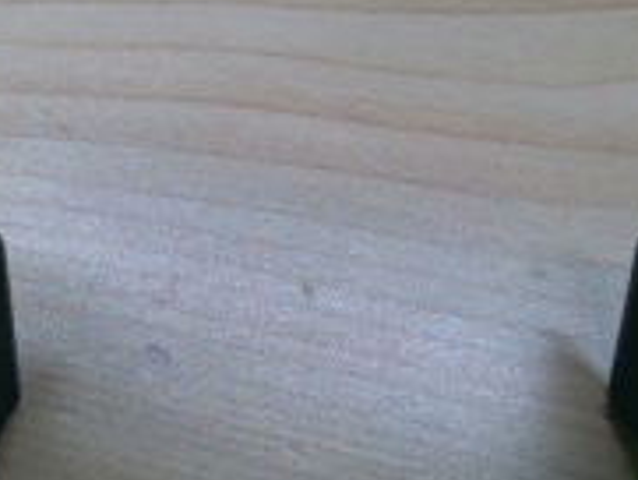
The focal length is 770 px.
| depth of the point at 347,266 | 11 cm |
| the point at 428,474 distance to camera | 9 cm |
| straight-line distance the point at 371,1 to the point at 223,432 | 8 cm |
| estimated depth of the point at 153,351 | 10 cm |
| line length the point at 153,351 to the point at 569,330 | 6 cm |
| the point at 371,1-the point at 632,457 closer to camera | the point at 632,457 |
